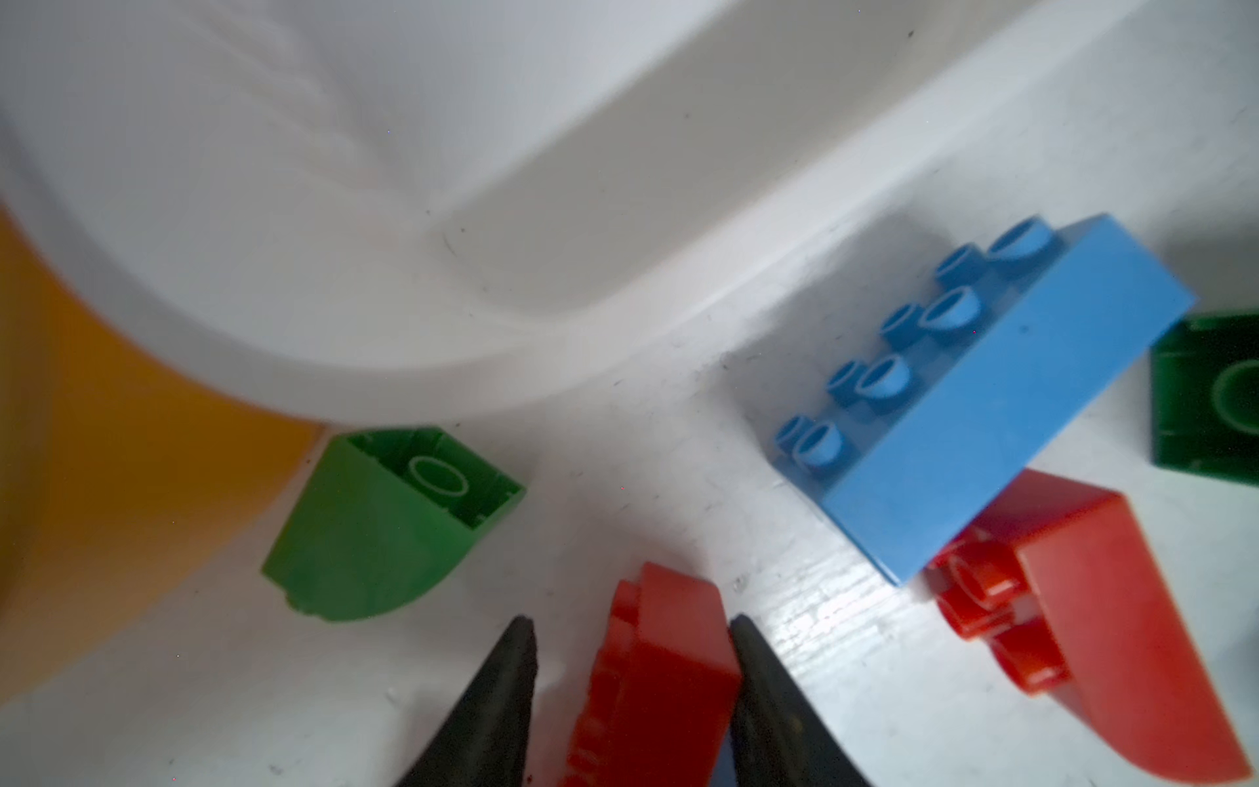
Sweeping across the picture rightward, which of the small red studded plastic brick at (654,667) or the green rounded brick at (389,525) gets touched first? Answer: the green rounded brick
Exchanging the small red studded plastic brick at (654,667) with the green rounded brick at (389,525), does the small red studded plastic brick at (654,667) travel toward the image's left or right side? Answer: left
